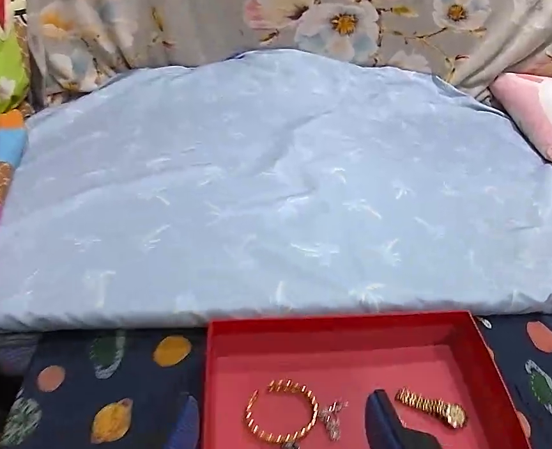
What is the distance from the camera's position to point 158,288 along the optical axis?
1.182 ft

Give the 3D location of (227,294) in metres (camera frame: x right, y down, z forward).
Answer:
(-0.045, 0.064, 0.358)

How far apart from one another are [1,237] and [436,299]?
0.512m

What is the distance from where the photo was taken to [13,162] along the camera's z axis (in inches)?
21.63

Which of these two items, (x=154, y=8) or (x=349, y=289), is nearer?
(x=349, y=289)

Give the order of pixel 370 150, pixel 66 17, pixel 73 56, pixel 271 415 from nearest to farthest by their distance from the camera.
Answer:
1. pixel 271 415
2. pixel 370 150
3. pixel 66 17
4. pixel 73 56

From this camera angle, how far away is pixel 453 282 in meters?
0.391

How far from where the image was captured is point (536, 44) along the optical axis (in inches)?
33.46

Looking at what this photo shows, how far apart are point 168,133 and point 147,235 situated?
0.978 feet

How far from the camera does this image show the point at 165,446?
0.262ft

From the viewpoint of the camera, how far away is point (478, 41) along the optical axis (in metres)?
0.920

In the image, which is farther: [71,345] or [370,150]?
[370,150]

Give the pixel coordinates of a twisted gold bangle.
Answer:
(281, 412)

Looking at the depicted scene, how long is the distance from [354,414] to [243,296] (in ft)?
0.479

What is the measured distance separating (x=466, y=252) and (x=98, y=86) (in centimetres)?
97.9

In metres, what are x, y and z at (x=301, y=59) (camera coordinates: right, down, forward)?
(0.064, -0.435, 0.969)

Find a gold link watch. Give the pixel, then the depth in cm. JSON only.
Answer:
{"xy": [433, 407], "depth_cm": 29.2}

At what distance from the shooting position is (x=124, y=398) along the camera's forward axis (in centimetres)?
29.8

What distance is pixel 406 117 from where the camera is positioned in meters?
0.826

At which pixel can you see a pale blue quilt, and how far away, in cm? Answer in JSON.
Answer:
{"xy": [312, 213], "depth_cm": 47.5}
